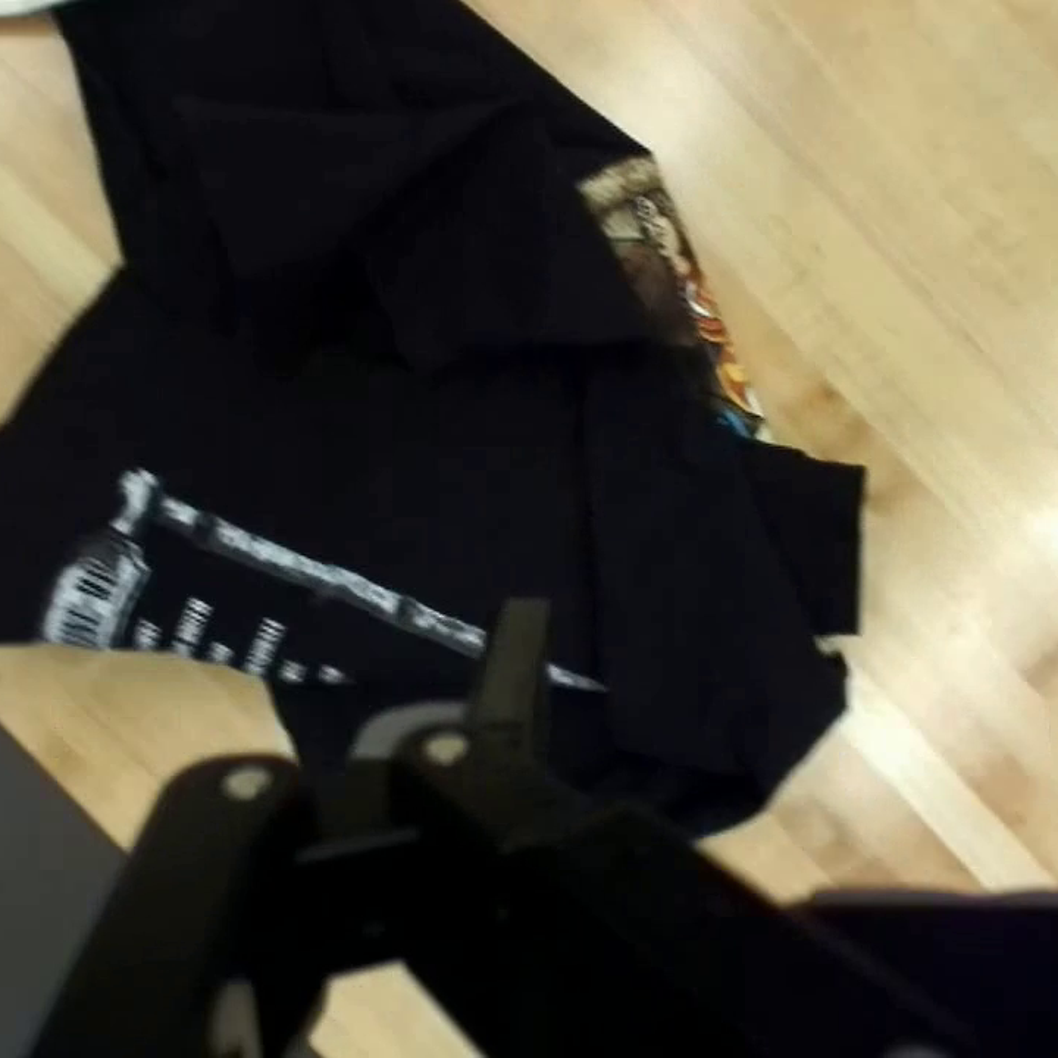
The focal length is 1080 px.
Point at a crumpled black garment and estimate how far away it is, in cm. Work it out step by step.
Location: (415, 397)
Edges: (97, 300), (861, 519)
Size in the image = sqrt((861 - 97)^2 + (519 - 300)^2) = 795 px
Physical size: about 35.4 cm
Distance from the camera = focal length * physical size / size in the image = 1080 * 35.4 / 795 = 48.1 cm
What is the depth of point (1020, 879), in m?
0.515
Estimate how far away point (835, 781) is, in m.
0.514
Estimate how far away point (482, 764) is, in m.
0.111
